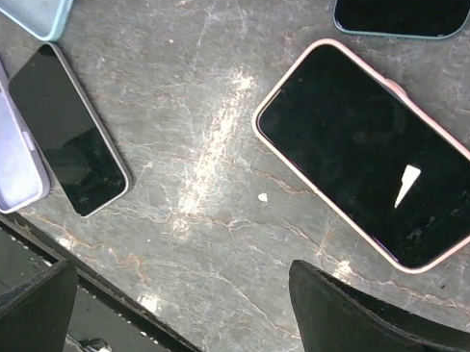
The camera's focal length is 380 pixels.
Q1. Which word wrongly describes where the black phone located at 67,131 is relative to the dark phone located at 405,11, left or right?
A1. right

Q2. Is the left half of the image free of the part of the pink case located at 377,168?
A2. yes

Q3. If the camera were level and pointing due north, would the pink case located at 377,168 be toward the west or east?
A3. east

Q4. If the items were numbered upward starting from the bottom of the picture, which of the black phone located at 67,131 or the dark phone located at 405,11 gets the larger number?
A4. the dark phone

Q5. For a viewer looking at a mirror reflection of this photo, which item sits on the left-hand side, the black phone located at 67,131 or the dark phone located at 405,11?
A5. the dark phone

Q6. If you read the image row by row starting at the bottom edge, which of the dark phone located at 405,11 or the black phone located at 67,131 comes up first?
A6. the black phone

